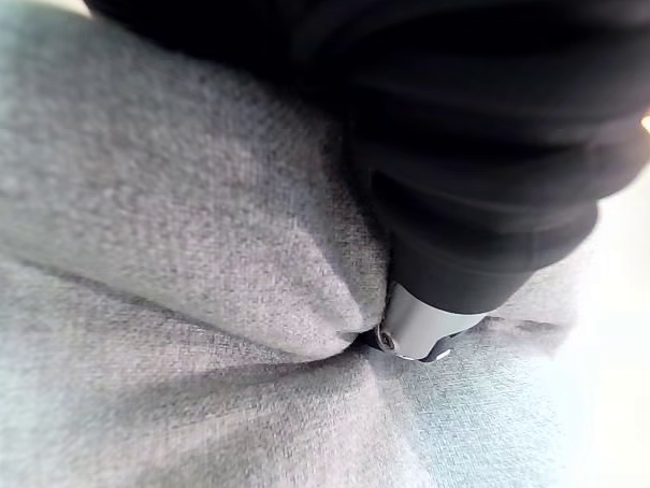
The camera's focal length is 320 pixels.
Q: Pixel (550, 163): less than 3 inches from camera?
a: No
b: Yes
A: b
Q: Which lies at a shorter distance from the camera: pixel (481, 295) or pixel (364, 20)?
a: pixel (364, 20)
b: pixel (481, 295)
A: a
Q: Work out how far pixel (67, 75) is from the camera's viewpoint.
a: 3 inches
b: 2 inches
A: b
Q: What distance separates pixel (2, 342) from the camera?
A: 3 inches.
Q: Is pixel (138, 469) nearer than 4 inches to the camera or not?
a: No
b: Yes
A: b
